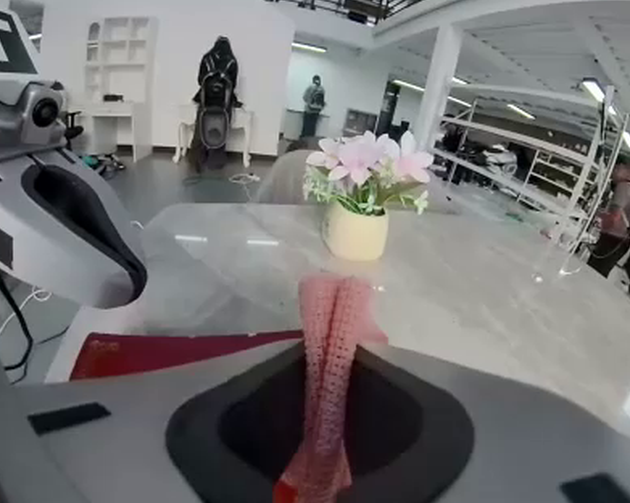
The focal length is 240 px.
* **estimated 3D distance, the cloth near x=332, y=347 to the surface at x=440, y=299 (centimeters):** 30.7
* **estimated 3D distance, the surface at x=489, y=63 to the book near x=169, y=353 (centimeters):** 533.1
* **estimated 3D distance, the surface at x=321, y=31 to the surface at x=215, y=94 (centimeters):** 279.7
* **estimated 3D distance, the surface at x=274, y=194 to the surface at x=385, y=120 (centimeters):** 483.5
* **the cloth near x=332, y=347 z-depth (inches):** 3.5
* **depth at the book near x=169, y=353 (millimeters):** 166
